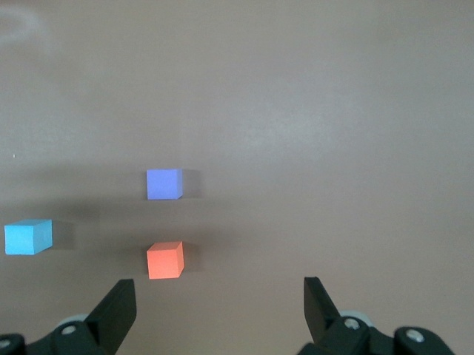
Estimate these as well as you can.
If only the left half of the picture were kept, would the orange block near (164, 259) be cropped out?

no

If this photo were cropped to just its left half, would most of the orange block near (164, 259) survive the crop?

yes

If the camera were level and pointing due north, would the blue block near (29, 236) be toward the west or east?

west

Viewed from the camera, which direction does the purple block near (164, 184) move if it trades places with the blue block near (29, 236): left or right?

left

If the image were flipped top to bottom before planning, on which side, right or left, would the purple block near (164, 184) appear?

left

